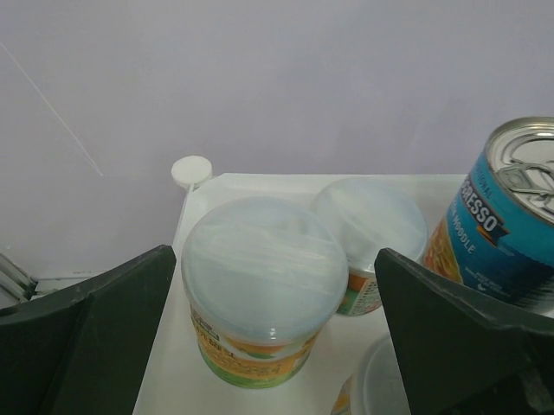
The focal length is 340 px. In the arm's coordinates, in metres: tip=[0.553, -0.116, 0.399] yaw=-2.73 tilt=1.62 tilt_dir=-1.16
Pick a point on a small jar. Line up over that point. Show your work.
Small jar: at (260, 285)
Going straight down, the gripper lands at: (270, 258)
Offset right in the image ~ -0.004 m
Offset up in the image ~ -0.012 m
Image right, in the arm's axes = (cos(yaw), sin(yaw)) = (cos(-2.73), sin(-2.73)) = (-0.916, -0.400)
Image up, in the arm's axes = (-sin(yaw), cos(yaw)) = (0.400, -0.916)
Move = offset right * image right + offset up * image up = -0.004 * (-0.916, -0.400) + (-0.012) * (0.400, -0.916) = (-0.001, 0.013) m
Goal = tip + move = (0.553, -0.116) + (-0.001, 0.013) = (0.552, -0.103) m
Length of the move = sqrt((-0.001)**2 + 0.013**2) = 0.013 m
Lined up to begin with (within 0.02 m)? 0.013 < 0.02, so yes
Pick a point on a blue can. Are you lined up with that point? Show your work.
Blue can: at (511, 233)
Going straight down, the gripper lands at: (270, 258)
Offset right in the image ~ 0.114 m
Offset up in the image ~ 0.011 m
Image right, in the arm's axes = (cos(yaw), sin(yaw)) = (cos(-2.73), sin(-2.73)) = (-0.916, -0.400)
Image up, in the arm's axes = (-sin(yaw), cos(yaw)) = (0.400, -0.916)
Move = offset right * image right + offset up * image up = 0.114 * (-0.916, -0.400) + 0.011 * (0.400, -0.916) = (-0.100, -0.056) m
Goal = tip + move = (0.553, -0.116) + (-0.100, -0.056) = (0.453, -0.172) m
Length of the move = sqrt((-0.100)**2 + (-0.056)**2) = 0.115 m
Lined up (within 0.02 m)? 0.115 >= 0.02, so no
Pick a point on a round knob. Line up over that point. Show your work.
Round knob: at (191, 171)
Going straight down, the gripper lands at: (270, 258)
Offset right in the image ~ -0.072 m
Offset up in the image ~ 0.145 m
Image right, in the arm's axes = (cos(yaw), sin(yaw)) = (cos(-2.73), sin(-2.73)) = (-0.916, -0.400)
Image up, in the arm's axes = (-sin(yaw), cos(yaw)) = (0.400, -0.916)
Move = offset right * image right + offset up * image up = -0.072 * (-0.916, -0.400) + 0.145 * (0.400, -0.916) = (0.124, -0.104) m
Goal = tip + move = (0.553, -0.116) + (0.124, -0.104) = (0.677, -0.220) m
Length of the move = sqrt(0.124**2 + (-0.104)**2) = 0.162 m
Lined up to begin with (within 0.02 m)? 0.162 >= 0.02, so no
